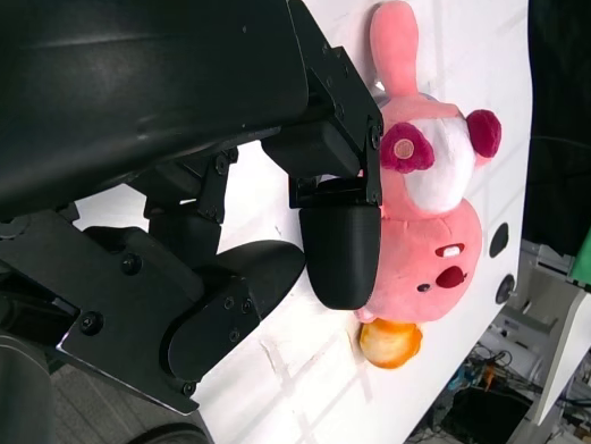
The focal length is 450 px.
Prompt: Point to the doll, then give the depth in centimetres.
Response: (429, 222), 33 cm

